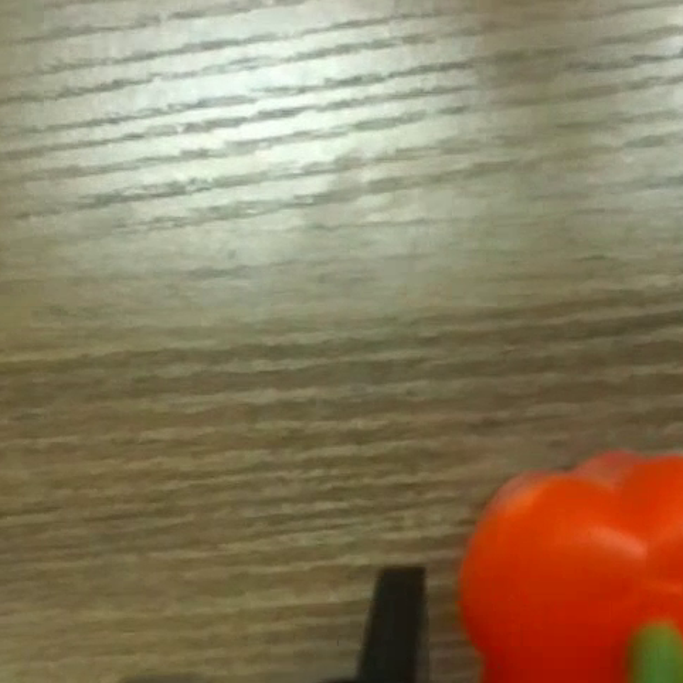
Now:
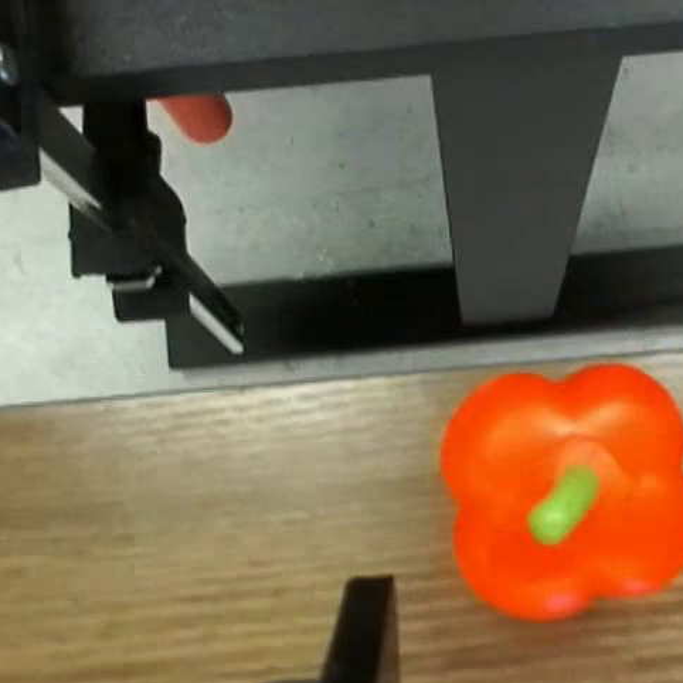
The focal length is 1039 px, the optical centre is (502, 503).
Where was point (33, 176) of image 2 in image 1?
out of view
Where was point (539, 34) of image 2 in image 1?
out of view
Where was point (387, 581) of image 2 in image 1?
on the gripper
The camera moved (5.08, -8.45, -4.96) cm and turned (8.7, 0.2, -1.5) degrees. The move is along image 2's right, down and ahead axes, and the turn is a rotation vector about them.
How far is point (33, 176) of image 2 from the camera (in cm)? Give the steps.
Same point in image 1: out of view, so can't triangulate
Estimated depth ≈ 22.5 cm
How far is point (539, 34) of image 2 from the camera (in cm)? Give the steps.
Same point in image 1: out of view, so can't triangulate
Estimated depth ≈ 24.6 cm
